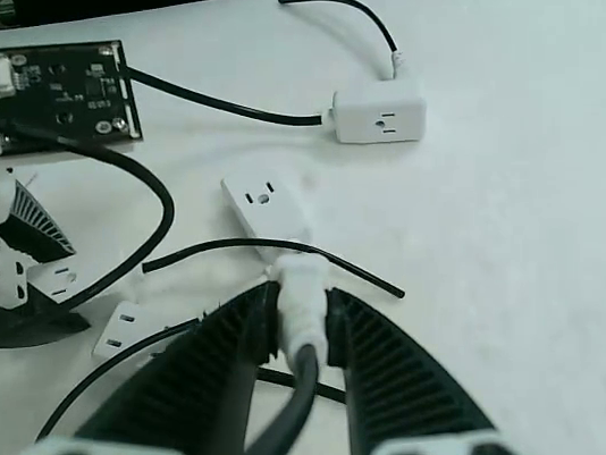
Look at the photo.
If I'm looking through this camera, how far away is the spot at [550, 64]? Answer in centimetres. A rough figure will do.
31 centimetres
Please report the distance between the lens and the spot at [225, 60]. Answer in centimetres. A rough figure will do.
36 centimetres
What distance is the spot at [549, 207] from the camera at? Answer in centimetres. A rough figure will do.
26 centimetres
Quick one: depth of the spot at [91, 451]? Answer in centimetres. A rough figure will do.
8 centimetres
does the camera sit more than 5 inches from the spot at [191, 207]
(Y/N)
Y
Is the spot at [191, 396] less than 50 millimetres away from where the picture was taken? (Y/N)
N
